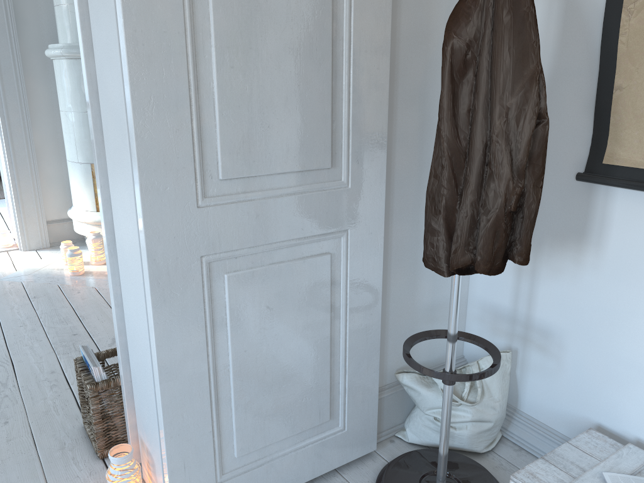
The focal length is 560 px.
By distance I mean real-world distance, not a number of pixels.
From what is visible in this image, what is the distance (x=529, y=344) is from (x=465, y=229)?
76 centimetres

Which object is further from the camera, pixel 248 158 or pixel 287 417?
pixel 287 417

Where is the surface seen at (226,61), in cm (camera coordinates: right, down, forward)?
(-20, -40, 119)

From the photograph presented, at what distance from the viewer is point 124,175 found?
4.17 ft

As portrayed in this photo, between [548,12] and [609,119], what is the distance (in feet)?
1.18

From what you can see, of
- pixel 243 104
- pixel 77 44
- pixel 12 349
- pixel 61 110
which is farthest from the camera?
pixel 61 110

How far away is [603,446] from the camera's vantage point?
151cm

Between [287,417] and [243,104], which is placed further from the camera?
[287,417]

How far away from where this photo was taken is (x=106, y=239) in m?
1.49

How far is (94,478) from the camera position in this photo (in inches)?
66.4

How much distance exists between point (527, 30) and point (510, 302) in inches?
37.8

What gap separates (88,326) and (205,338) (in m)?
1.63

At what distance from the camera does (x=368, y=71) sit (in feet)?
4.58

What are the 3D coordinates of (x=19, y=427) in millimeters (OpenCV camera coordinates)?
(-1046, 608, 1929)

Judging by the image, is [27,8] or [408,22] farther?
[27,8]

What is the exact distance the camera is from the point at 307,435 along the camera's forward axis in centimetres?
160

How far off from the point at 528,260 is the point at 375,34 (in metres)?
0.66

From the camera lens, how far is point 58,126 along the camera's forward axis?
3.85m

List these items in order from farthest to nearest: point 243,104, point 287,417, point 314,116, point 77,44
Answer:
point 77,44
point 287,417
point 314,116
point 243,104

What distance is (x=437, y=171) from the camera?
130 centimetres

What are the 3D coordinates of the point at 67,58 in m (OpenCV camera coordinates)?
(-1.53, -1.16, 3.36)

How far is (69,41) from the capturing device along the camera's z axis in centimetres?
340

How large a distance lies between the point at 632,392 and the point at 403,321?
0.68 meters
